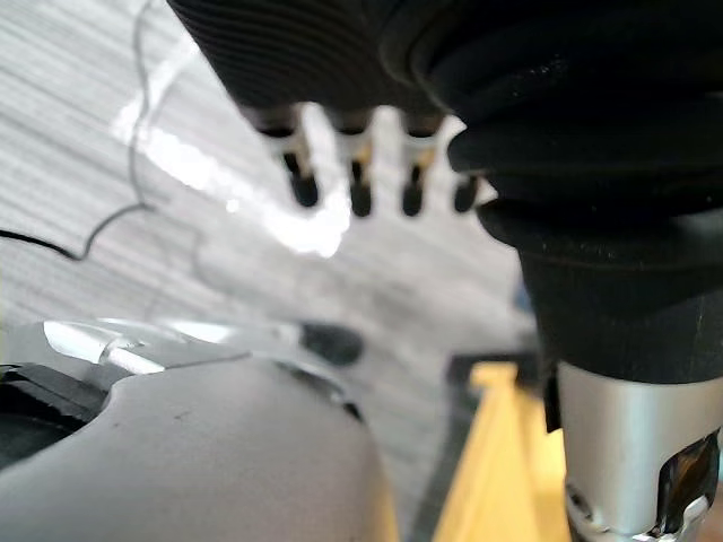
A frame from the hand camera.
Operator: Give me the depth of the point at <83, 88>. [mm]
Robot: around 527 mm
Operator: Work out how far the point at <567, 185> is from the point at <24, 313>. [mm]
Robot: around 643 mm
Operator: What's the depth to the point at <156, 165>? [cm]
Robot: around 53.4 cm
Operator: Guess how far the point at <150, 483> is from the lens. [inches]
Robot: around 3.3 in
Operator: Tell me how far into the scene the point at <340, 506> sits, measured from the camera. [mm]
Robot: around 109 mm
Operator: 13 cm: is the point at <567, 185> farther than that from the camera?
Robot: no
